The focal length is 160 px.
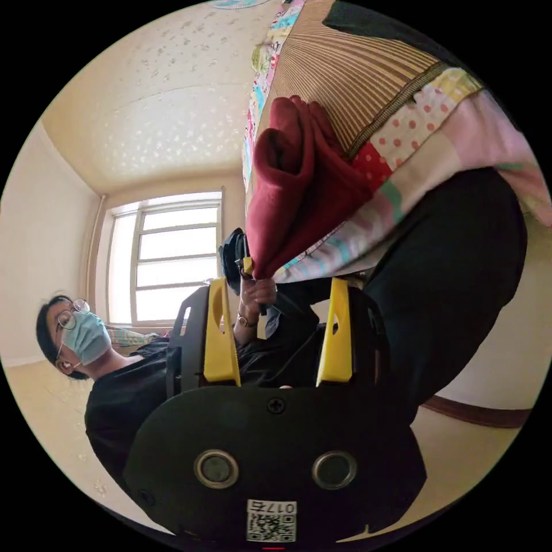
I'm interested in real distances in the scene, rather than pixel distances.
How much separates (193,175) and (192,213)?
0.710 meters

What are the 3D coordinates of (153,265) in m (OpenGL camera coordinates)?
(-2.203, 0.321, -2.406)

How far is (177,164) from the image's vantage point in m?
1.917

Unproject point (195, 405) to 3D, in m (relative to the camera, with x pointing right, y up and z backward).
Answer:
(-0.028, -0.043, -0.042)

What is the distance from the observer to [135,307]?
2215mm

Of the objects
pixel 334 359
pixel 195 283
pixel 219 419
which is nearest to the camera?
pixel 219 419

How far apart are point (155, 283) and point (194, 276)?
762 mm

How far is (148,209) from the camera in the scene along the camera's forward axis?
7.642 ft

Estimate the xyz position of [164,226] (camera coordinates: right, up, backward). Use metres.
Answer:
(-2.072, 1.051, -2.477)

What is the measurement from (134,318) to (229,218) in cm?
246.3

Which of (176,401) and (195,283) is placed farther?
(195,283)

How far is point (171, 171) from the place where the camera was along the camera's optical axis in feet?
6.633

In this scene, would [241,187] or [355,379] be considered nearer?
[355,379]

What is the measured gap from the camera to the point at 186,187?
7.576 feet

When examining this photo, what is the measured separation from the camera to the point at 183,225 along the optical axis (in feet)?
8.355

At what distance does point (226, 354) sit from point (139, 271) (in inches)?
132.58

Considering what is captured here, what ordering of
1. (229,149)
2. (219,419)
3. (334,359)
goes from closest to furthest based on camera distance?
(219,419), (334,359), (229,149)

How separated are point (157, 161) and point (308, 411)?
3215 mm

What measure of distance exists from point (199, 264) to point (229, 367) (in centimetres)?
287.8

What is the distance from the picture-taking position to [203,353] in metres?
0.068

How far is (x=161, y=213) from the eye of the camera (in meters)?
2.472

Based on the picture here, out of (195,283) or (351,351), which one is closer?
(351,351)

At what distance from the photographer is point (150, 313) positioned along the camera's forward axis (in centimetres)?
233.5
